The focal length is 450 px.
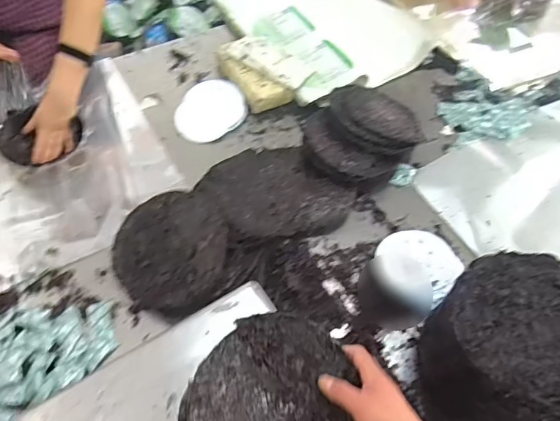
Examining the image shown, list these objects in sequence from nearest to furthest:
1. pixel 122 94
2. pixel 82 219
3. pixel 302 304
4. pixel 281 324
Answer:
pixel 281 324
pixel 302 304
pixel 82 219
pixel 122 94

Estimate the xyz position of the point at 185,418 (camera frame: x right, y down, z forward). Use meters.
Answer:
(-0.103, 0.226, 0.488)

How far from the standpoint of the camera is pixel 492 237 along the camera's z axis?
85.2cm

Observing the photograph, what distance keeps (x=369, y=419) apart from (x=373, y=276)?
1.188 ft

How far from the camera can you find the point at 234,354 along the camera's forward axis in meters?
0.526

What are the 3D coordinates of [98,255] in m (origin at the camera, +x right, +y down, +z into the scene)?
(-0.321, 0.080, 0.780)

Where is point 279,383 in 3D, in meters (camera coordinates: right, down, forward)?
(-0.001, 0.193, 0.505)

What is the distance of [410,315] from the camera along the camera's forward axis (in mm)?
760

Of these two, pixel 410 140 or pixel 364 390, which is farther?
pixel 410 140

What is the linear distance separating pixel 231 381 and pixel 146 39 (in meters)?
1.437

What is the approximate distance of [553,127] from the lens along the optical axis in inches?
39.52

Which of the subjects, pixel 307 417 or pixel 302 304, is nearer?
pixel 307 417

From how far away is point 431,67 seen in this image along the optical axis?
1.138 meters

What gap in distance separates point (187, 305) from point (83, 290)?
193mm

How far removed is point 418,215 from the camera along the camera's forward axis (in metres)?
0.875

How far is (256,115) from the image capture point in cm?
99.6

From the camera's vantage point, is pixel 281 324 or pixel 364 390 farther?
pixel 281 324

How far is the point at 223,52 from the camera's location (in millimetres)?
1044

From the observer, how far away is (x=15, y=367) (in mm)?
628

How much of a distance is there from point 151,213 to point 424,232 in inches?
19.57

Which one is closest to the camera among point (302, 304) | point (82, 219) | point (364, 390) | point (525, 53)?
point (364, 390)

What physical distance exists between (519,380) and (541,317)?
88 mm

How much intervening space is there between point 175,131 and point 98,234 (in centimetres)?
28.0
